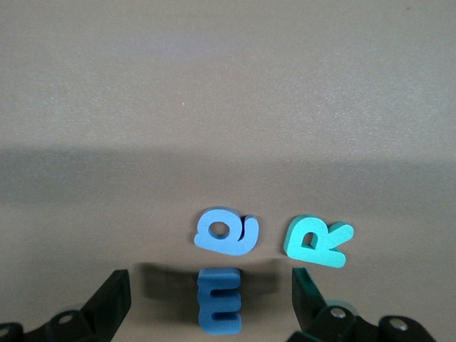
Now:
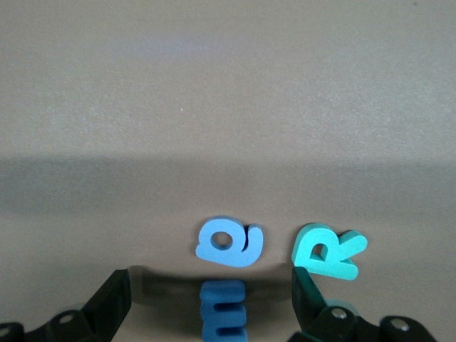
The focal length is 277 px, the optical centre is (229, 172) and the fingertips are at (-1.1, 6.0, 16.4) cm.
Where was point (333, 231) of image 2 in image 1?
[323, 221]
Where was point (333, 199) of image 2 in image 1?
[325, 193]
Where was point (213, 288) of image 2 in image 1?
[210, 275]
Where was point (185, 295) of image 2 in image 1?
[183, 283]
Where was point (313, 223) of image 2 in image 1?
[306, 214]
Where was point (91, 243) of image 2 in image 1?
[92, 231]
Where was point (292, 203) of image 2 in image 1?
[286, 195]
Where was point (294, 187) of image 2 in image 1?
[289, 180]
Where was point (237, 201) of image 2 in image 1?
[234, 193]
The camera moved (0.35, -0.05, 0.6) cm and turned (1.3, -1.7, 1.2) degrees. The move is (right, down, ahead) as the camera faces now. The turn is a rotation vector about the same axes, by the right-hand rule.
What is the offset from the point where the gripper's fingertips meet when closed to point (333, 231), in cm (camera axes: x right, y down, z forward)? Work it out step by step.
In image 1: (323, 221)
Lens distortion: small
Without the rotation = (323, 221) rotated by (-1.3, 1.7, -1.2) degrees = (334, 226)
Parallax in y = 226 - 231 = -5 px, too small to triangulate
Depth by eye: about 14.7 cm
Right of the camera = (x - centre x) * depth / focal length = (333 - 229) * 14.7 / 277 = 5.5 cm
Down from the camera = (y - centre y) * depth / focal length = (231 - 172) * 14.7 / 277 = 3.1 cm
From the fingertips = (right, down, depth) - fingertips = (5.5, 3.1, 14.7) - (-1.1, 6.0, 16.4) = (6.6, -2.9, -1.7) cm
Between the fingers? no
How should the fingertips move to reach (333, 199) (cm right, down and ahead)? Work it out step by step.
In image 1: (325, 193)
Lens distortion: small
Without the rotation = (325, 193) rotated by (-1.3, 1.7, -1.2) degrees = (335, 197)
Parallax in x = 335 - 333 = 2 px, too small to triangulate
Depth by eye: about 14.6 cm
Right of the camera = (x - centre x) * depth / focal length = (333 - 229) * 14.6 / 277 = 5.5 cm
Down from the camera = (y - centre y) * depth / focal length = (199 - 172) * 14.6 / 277 = 1.4 cm
From the fingertips = (right, down, depth) - fingertips = (5.5, 1.4, 14.6) - (-1.1, 6.0, 16.4) = (6.6, -4.6, -1.8) cm
Between the fingers? no
